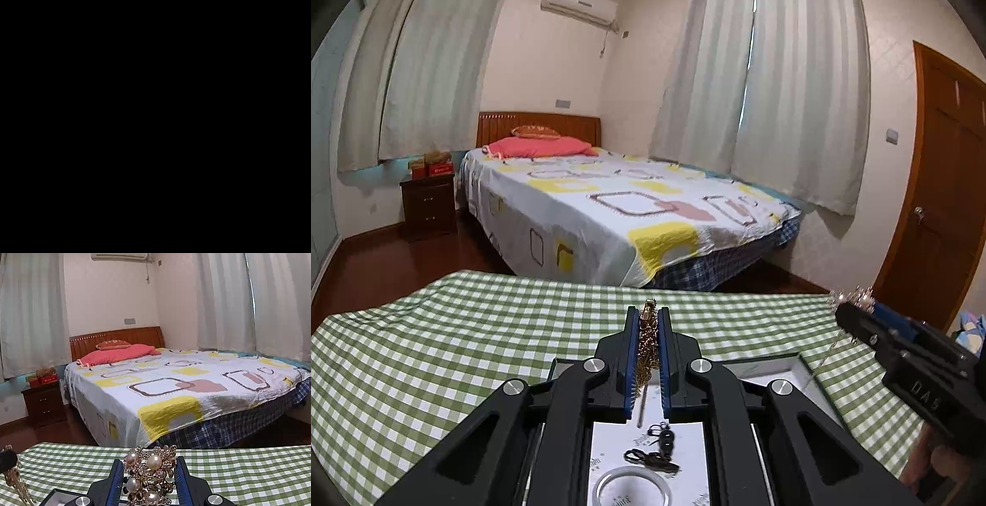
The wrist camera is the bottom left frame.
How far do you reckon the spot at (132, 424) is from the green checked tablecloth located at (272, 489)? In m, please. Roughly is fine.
0.41 m
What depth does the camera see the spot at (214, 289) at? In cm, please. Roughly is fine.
178 cm
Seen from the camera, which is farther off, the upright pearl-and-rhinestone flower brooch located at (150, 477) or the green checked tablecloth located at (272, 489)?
The green checked tablecloth
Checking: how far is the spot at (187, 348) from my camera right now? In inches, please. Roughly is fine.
102 in
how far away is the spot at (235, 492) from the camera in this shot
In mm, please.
292 mm
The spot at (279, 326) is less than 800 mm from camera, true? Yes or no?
No
